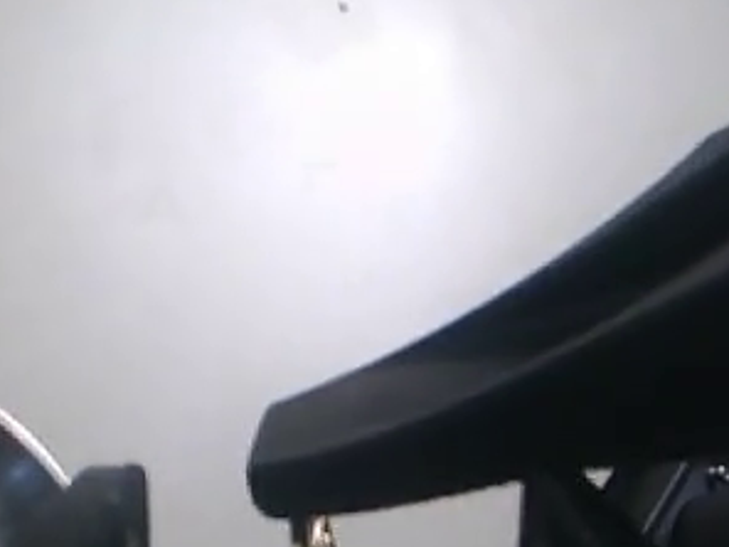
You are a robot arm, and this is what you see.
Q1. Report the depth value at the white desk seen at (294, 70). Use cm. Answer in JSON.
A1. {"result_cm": 47.5}

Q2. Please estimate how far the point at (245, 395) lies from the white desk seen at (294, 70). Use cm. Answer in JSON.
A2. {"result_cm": 14.4}

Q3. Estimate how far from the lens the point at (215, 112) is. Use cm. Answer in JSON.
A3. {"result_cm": 43.5}

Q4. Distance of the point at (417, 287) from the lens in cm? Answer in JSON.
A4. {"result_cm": 47.6}

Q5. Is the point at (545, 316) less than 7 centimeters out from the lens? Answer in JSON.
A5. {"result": false}

